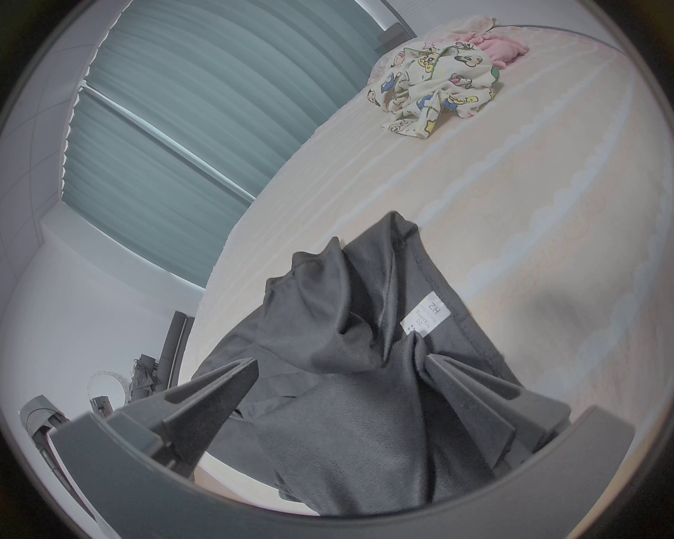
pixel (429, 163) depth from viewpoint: 7 in.
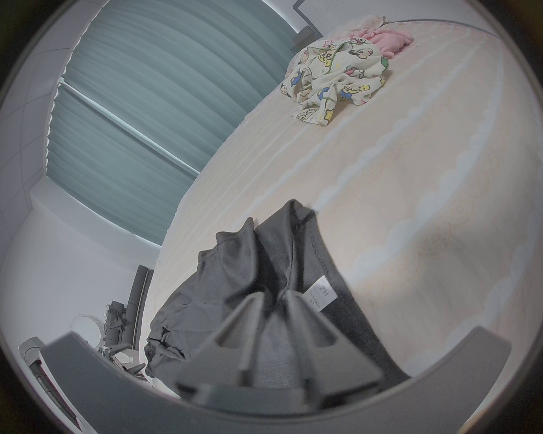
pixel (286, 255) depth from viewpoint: 5 in.
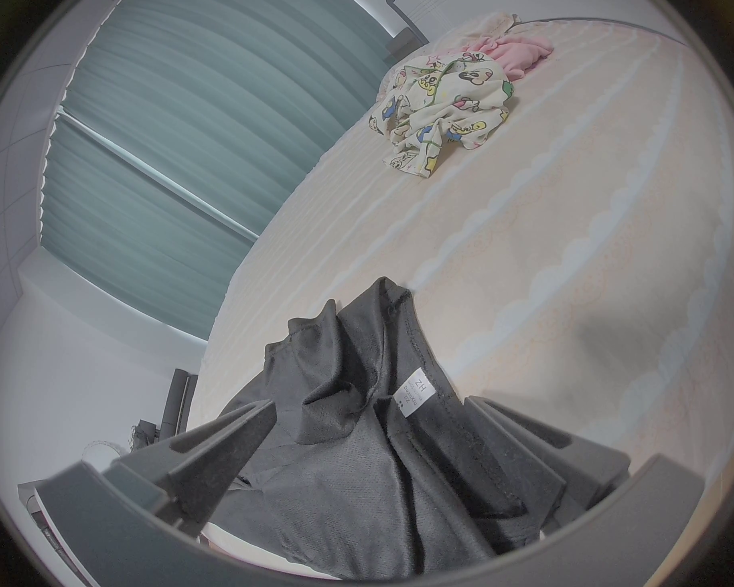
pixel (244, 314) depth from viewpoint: 21 in.
